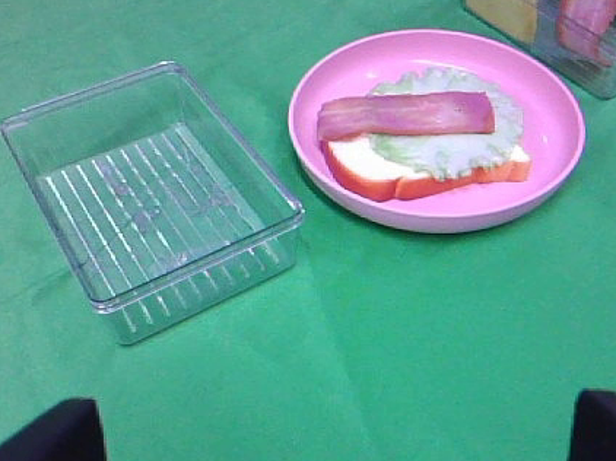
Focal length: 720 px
Operator: Suppose the lens faces north horizontally: is the bacon seen at (x=456, y=111) more to the west or east of the image centre?
Robot: east
Operator: After a quarter turn to the right, which edge would the bacon seen at (x=456, y=111) be closer to, the top or bottom?
Robot: bottom
